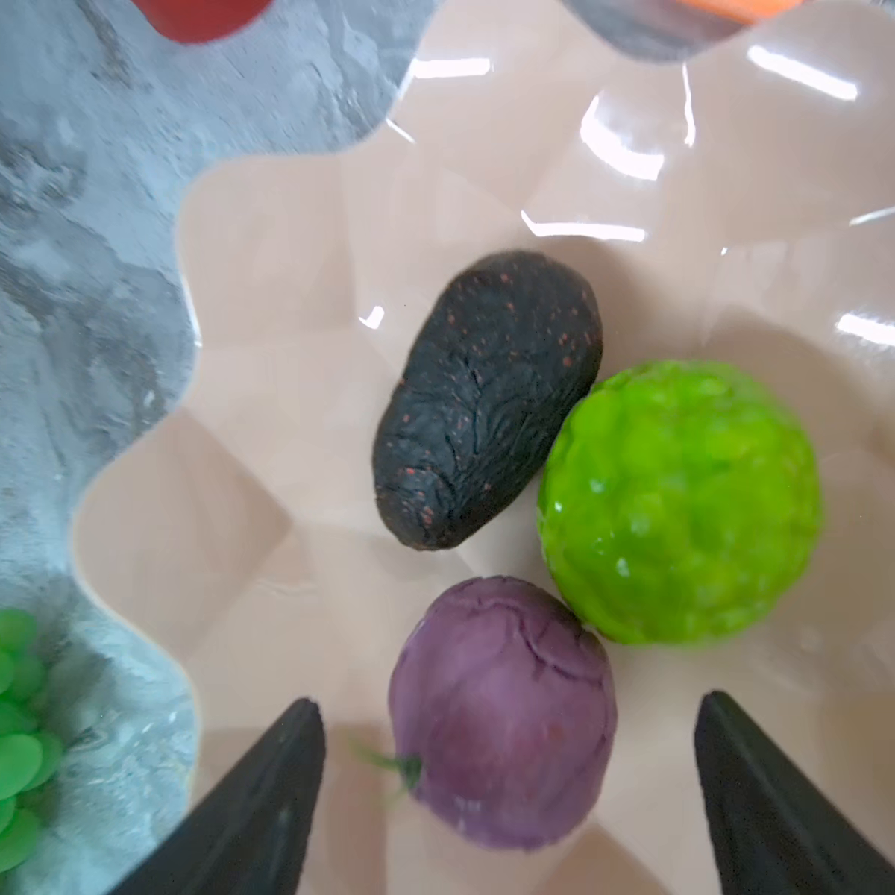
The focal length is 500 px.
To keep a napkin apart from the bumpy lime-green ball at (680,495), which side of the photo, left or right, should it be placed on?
left
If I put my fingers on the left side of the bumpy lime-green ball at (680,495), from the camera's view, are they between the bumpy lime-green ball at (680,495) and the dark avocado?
yes
